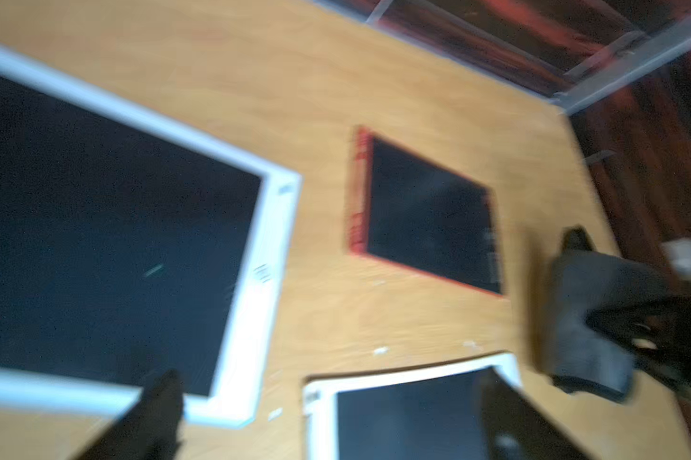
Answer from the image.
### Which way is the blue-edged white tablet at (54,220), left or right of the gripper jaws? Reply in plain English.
Relative to my fingers, the blue-edged white tablet at (54,220) is on my left.

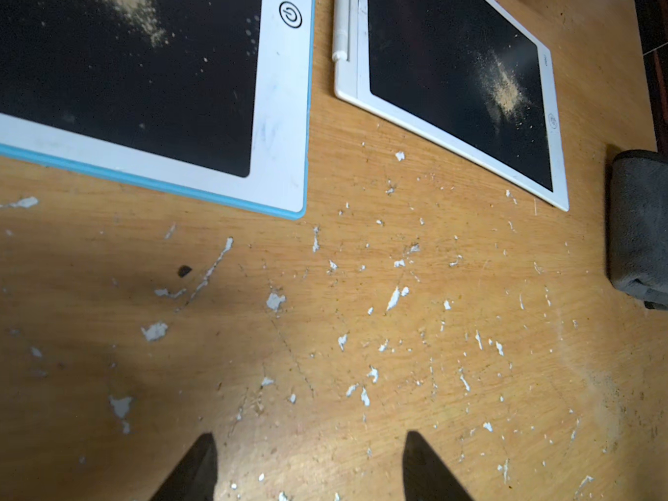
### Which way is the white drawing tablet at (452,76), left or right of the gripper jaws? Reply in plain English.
Relative to my fingers, the white drawing tablet at (452,76) is on my right.

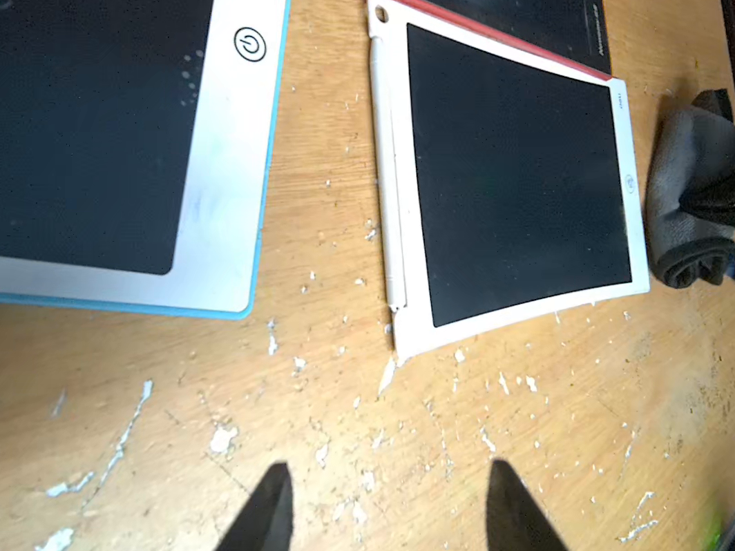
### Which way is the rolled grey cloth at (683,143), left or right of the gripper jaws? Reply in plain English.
Relative to my fingers, the rolled grey cloth at (683,143) is on my right.

